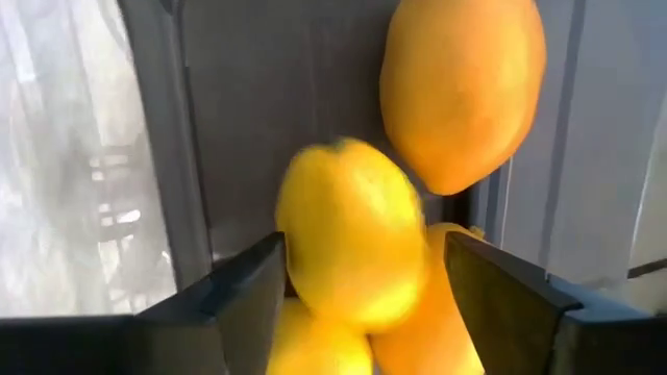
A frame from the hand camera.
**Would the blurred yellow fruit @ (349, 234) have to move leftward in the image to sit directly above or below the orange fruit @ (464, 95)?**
no

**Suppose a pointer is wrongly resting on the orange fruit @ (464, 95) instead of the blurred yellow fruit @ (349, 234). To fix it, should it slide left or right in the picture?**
left

